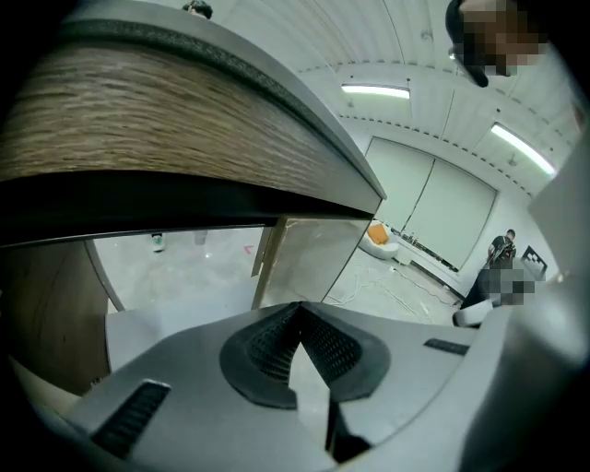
i need the depth for the surface at x=216, y=196
In m, please. Round it. Just the number. 0.08
What's the camera depth reading for the wood panel at x=310, y=258? In m, please. Round it. Just the number. 0.22
Can you tell how far the surface at x=397, y=249 is from the camera? In m, please. Round it. Just the number. 2.25
